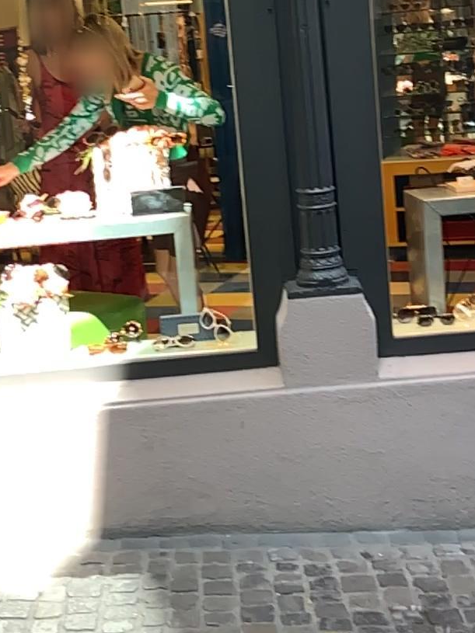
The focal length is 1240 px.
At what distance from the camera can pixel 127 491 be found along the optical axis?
160 inches

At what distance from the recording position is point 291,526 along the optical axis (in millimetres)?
4083

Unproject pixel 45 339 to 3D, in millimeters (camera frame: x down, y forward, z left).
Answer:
(75, 4133, 634)

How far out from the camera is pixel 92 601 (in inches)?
144

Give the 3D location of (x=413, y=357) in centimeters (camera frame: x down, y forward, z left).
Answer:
(13, 406, -57)

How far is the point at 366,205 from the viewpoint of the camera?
4.01 m

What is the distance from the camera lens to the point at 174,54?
15.1 ft

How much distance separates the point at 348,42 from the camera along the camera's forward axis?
12.7 ft

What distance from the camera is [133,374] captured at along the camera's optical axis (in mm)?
4099

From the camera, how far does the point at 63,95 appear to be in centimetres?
470

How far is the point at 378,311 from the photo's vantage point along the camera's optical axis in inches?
161

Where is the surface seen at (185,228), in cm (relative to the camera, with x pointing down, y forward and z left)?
(-33, 461, 19)
